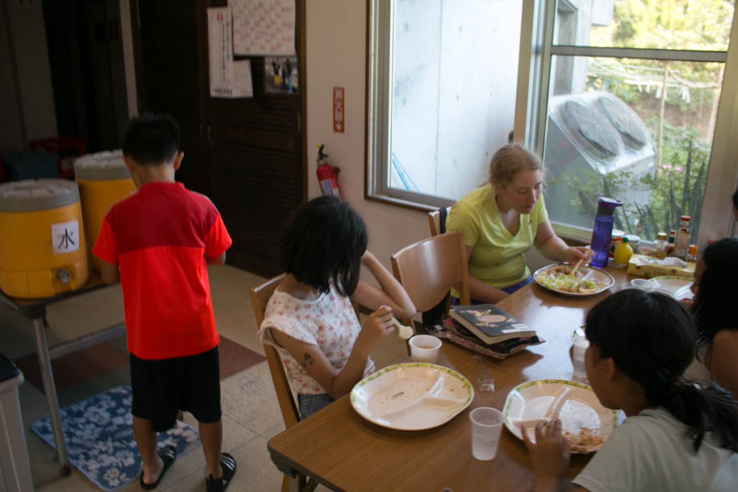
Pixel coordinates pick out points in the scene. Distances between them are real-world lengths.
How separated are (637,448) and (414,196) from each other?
2367 mm

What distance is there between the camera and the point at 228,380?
2821mm

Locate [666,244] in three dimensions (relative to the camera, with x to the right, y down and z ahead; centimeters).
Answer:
(114, 0, 232)

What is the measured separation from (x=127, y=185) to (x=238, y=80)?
1.77 m

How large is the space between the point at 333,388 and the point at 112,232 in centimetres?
81

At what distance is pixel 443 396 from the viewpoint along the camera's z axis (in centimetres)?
138

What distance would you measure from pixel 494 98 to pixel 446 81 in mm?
287

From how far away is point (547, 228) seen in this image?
8.07 ft

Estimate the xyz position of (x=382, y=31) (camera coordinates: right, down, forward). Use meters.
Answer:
(0.07, -1.09, 3.09)

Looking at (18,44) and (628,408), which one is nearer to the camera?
(628,408)

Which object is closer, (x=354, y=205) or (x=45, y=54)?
(x=354, y=205)

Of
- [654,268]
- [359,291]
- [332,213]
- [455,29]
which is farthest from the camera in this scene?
[455,29]

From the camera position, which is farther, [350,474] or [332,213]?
[332,213]

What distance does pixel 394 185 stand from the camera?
131 inches

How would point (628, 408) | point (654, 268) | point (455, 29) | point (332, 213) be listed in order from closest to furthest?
1. point (628, 408)
2. point (332, 213)
3. point (654, 268)
4. point (455, 29)

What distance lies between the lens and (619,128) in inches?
101

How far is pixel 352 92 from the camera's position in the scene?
3.26 m

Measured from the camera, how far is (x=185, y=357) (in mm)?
1940

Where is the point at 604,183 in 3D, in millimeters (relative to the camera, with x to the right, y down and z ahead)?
(1021, -271, 2630)

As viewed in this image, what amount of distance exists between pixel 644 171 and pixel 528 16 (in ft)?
2.69

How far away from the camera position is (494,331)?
5.18ft

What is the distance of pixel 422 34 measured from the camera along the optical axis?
3.09 m

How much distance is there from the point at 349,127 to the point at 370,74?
0.33 m
